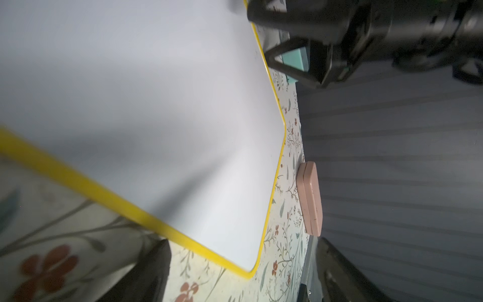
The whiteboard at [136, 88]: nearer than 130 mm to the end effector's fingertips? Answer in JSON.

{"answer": true}

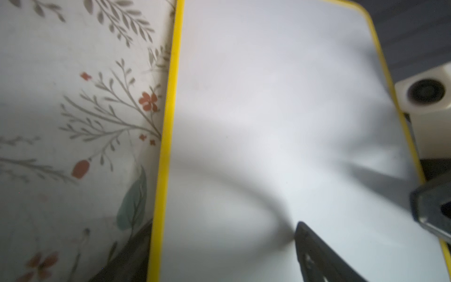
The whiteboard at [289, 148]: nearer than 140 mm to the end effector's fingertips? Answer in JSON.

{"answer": true}

